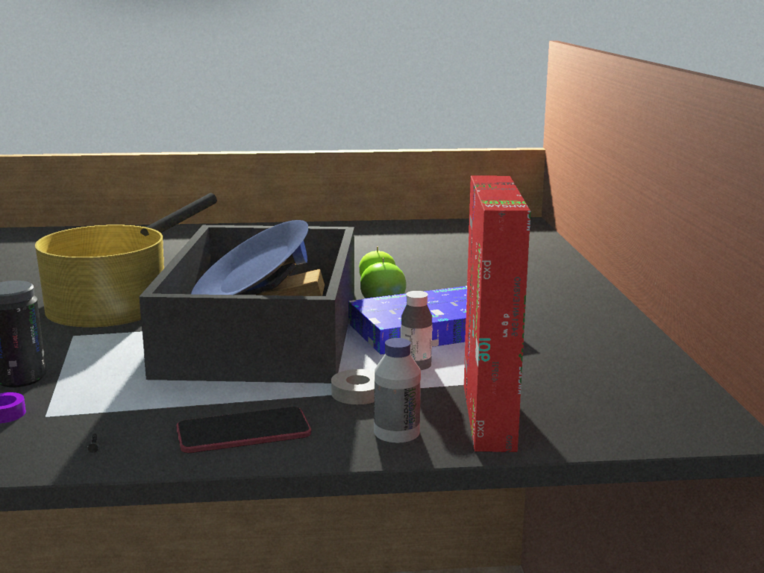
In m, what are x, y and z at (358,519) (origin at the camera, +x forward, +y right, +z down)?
(2.359, -0.060, 0.593)

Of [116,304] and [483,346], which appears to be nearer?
[483,346]

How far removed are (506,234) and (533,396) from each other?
1.016 ft

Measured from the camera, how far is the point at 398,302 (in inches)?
57.33

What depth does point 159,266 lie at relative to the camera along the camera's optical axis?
4.964ft

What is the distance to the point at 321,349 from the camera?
4.077 feet

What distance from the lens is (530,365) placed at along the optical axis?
4.333 feet

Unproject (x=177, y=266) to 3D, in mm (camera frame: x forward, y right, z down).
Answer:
(1371, -303, -29)

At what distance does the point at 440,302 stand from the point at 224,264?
0.340 m

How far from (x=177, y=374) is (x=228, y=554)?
1.234 metres

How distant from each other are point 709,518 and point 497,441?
42.6 cm

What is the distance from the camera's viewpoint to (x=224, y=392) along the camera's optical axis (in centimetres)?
122.8

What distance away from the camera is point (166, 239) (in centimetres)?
195.1

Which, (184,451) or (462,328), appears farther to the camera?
(462,328)

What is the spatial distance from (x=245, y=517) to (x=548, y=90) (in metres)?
1.267

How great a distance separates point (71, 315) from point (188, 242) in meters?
0.214

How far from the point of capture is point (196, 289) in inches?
54.37

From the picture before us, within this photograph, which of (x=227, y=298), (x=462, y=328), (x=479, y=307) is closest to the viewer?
(x=479, y=307)

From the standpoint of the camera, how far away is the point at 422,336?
1286 mm

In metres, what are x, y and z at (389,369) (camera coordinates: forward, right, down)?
(1.078, 0.008, 0.097)

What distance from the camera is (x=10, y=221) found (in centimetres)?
204.1

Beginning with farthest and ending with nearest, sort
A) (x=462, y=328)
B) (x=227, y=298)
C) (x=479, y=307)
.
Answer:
1. (x=462, y=328)
2. (x=227, y=298)
3. (x=479, y=307)
